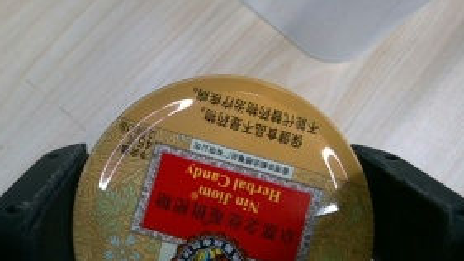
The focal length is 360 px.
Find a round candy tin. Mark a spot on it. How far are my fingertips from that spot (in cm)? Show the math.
Where the fingertips would meet: at (215, 167), depth ≈ 11.4 cm
Round candy tin: at (222, 218), depth ≈ 7.9 cm
Forward = object depth - fingertip depth = 7.9 - 11.4 = -3.5 cm
Right of the fingertips ≈ -0.1 cm
Down from the fingertips ≈ 0.9 cm
Straight-line distance = sqrt(forward^2 + right^2 + down^2) = sqrt((-3.5)^2 + (-0.1)^2 + 0.9^2) = 3.6 cm
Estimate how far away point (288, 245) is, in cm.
7.9
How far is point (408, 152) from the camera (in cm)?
20.2
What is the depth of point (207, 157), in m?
0.081
